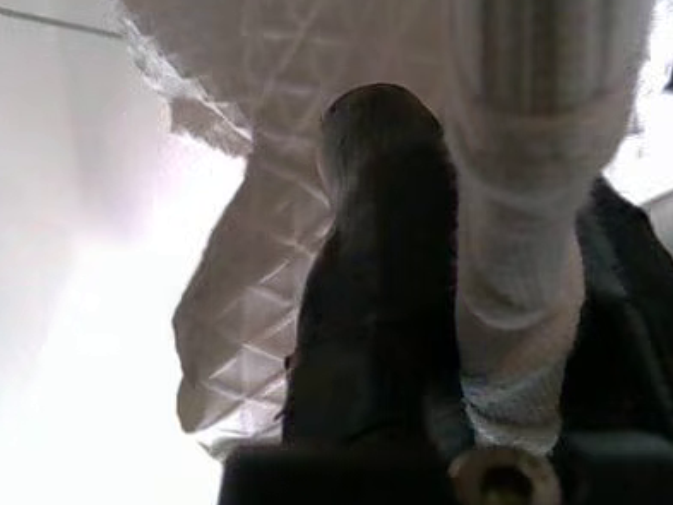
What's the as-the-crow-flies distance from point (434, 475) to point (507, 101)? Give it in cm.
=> About 4.0 cm.
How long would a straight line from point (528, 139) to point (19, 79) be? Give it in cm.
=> About 60.3 cm.
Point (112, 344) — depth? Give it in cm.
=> About 69.5 cm.
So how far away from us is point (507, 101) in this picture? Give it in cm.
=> About 7.4 cm.
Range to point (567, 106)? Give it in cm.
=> About 7.3 cm.
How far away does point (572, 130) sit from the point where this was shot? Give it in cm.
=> About 7.4 cm.
